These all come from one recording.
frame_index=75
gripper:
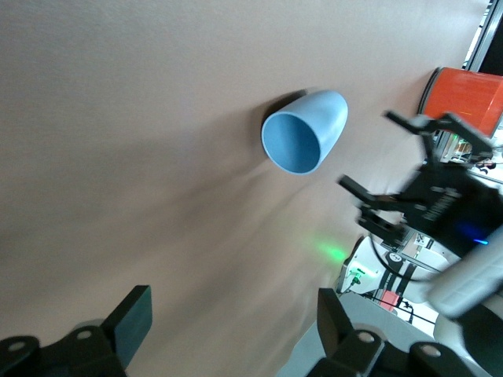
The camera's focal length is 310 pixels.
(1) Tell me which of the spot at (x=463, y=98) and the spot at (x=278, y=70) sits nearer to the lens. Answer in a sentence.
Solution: That's the spot at (x=278, y=70).
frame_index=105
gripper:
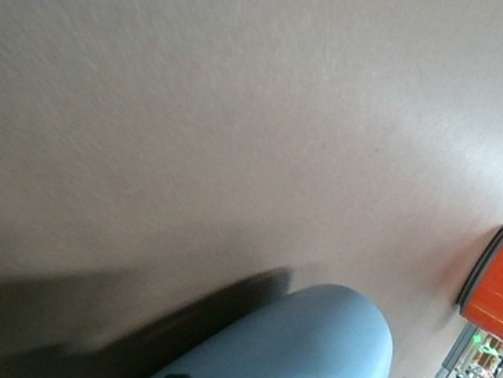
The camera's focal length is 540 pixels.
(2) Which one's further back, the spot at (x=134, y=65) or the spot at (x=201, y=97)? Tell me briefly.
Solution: Probably the spot at (x=201, y=97).
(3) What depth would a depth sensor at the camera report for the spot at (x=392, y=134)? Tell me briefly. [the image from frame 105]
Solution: 26.4 centimetres.
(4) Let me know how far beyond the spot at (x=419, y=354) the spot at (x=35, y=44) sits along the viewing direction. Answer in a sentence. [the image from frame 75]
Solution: That's about 7.2 centimetres.
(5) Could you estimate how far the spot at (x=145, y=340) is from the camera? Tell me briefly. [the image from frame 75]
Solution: Depth: 34.5 centimetres.
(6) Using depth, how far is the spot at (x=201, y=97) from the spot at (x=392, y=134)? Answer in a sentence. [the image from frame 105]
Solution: I'd say 14.4 centimetres.
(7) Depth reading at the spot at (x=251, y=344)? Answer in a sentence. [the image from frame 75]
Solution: The depth is 60.8 centimetres.
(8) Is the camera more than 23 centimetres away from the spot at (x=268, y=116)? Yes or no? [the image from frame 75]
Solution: yes
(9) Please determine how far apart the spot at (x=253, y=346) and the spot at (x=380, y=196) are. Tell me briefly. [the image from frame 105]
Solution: 14.4 centimetres
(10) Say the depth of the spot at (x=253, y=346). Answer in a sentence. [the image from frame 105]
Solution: It's 18.4 centimetres away.
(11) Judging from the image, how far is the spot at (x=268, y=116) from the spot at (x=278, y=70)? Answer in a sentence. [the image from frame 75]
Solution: They're about 5.1 centimetres apart.
